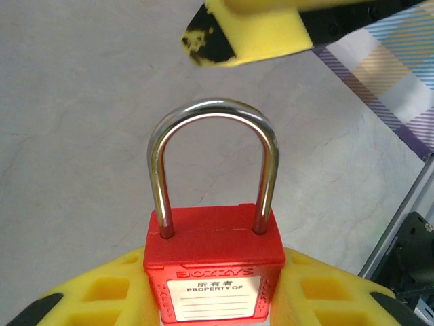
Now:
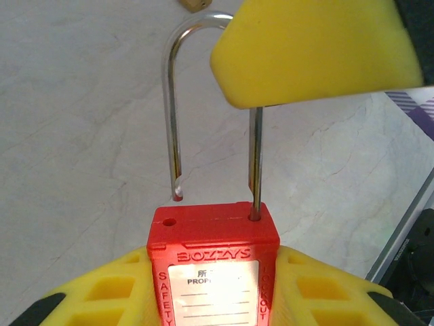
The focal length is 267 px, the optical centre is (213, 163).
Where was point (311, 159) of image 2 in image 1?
[314, 169]
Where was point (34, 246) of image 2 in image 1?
[97, 236]
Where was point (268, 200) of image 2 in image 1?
[280, 203]
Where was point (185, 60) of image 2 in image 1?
[208, 85]
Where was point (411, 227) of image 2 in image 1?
[399, 227]
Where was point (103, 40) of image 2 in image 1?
[141, 68]
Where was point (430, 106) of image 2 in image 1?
[413, 125]
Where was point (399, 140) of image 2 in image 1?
[387, 154]
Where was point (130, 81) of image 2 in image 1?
[165, 103]
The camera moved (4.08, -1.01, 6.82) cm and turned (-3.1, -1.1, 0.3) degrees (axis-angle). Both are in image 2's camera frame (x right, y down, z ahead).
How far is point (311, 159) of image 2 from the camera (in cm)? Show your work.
In image 1: (314, 169)
Lens distortion: small
With the camera's turn undone = (314, 169) rotated by (3.1, 1.1, -0.3) degrees = (320, 154)
Parallax in x = 320 - 311 = 9 px, too small to triangulate
Estimated depth: about 38.7 cm
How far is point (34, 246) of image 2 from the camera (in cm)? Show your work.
In image 1: (97, 236)
Lens distortion: small
With the camera's turn undone = (97, 236) rotated by (3.1, 1.1, -0.3) degrees = (105, 221)
Parallax in x = 105 - 34 = 71 px
Pixels from centre = 105 - 213 = -108 px
Depth = (focal length * move right - pixels from centre * move ahead) / parallax = (267 * 4.08 - (-108) * 6.82) / 71 = (1089.36 - (-736.56)) / 71 = 1825.92 / 71 = 25.7 cm
